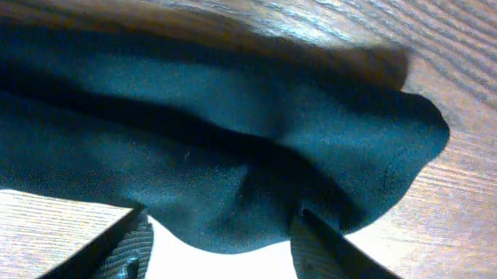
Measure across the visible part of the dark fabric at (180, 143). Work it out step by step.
Real size ≈ 6.1 cm
Edge pixels: (164, 224), (200, 45)
Size in pixels = √((200 − 164)² + (224 − 45)²) = 183 px
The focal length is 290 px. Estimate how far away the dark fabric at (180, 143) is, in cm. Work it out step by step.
Depth = focal length × real size / size in pixels = 290 × 6.1 / 183 = 9.7 cm
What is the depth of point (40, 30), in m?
0.08
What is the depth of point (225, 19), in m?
0.09
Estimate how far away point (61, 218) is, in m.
0.12
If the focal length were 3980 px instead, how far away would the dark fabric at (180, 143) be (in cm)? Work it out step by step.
Depth = focal length × real size / size in pixels = 3980 × 6.1 / 183 = 132.7 cm
